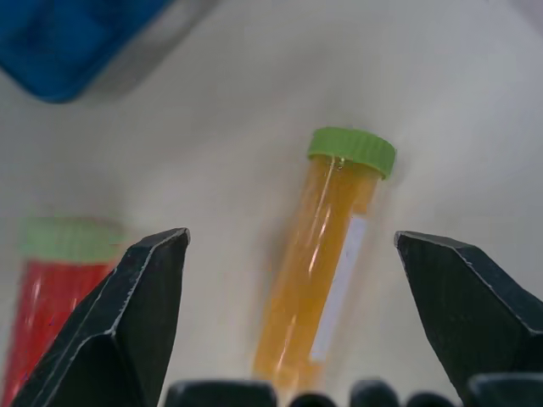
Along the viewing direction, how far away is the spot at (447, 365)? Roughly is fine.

Looks like 8 centimetres.

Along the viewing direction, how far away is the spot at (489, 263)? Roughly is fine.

Looks like 7 centimetres.

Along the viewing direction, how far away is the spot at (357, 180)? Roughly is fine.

Looks like 14 centimetres.

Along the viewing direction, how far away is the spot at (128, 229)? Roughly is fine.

Looks like 15 centimetres.

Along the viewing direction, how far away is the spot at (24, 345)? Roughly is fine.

Looks like 13 centimetres.

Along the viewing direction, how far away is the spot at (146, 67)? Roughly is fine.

Looks like 16 centimetres.

